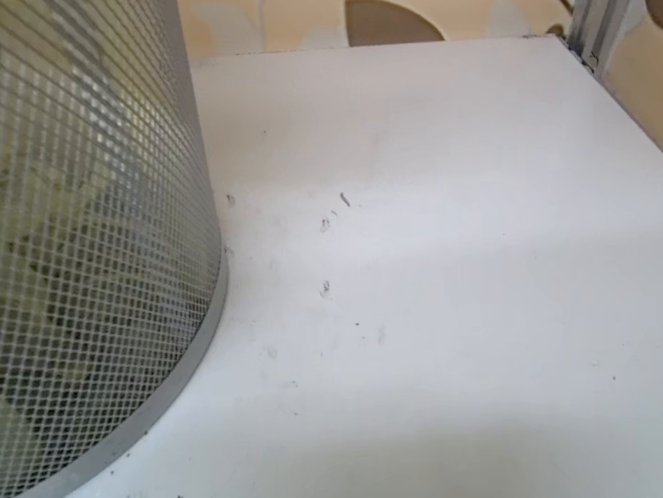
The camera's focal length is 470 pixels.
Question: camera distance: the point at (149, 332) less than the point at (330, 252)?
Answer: Yes.

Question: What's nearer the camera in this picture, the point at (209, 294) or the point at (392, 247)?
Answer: The point at (209, 294).

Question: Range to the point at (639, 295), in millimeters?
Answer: Around 235 mm.

